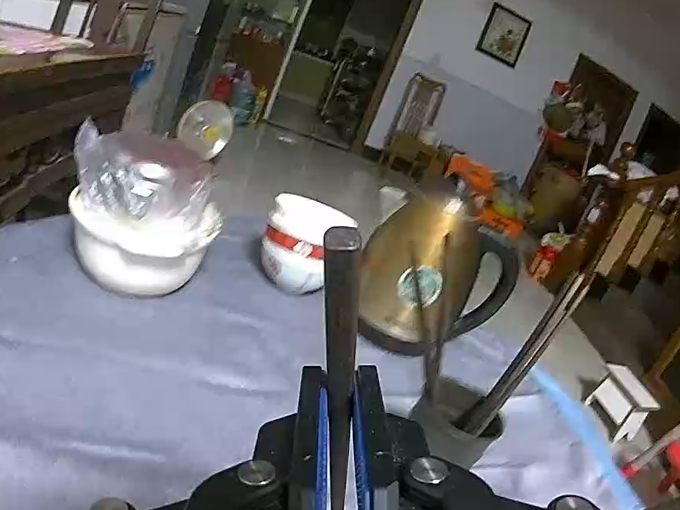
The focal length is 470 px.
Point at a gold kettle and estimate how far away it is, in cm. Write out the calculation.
Pixel: (406, 245)
Opposite edges: (365, 336), (482, 226)
Size in the image = √((482 - 365)² + (336 - 226)²) = 161 px
Actual size ≈ 20.4 cm
Depth = focal length × actual size / size in the image = 470 × 20.4 / 161 = 59.6 cm
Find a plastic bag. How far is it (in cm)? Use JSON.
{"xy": [149, 182], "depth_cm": 44.5}
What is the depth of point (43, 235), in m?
0.524
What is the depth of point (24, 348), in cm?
36.4
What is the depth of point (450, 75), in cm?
445.2
